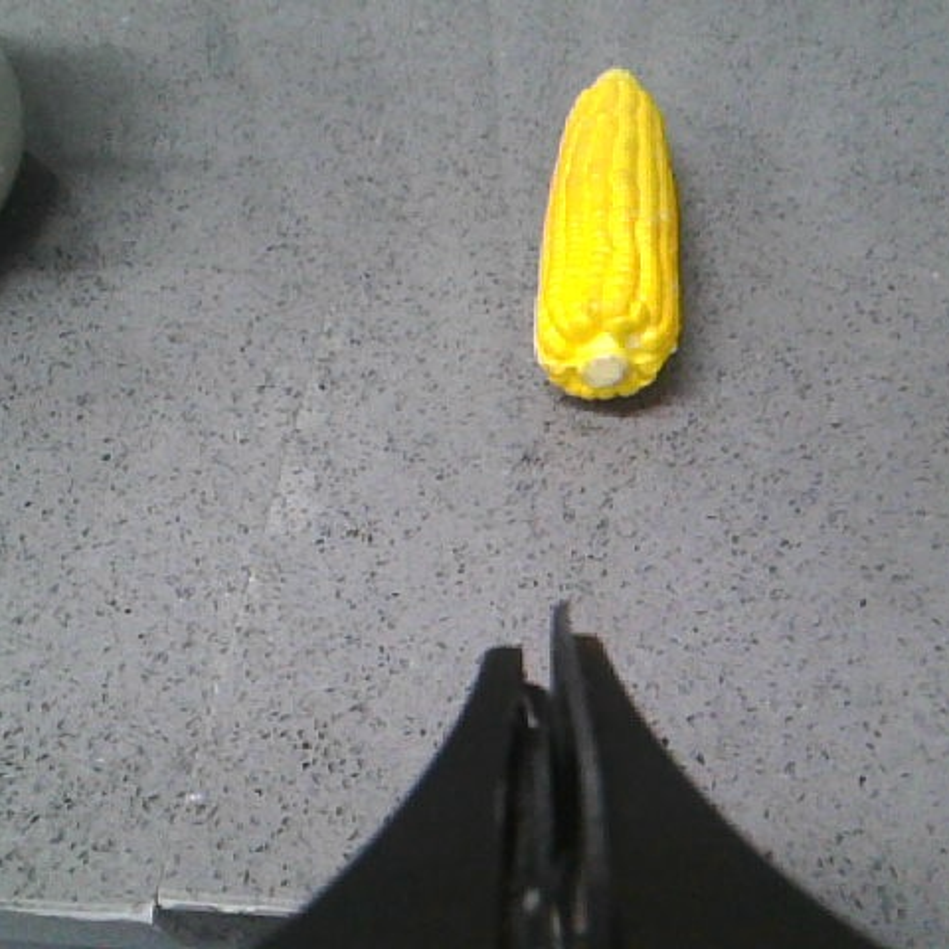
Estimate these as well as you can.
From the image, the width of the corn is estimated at 5 centimetres.
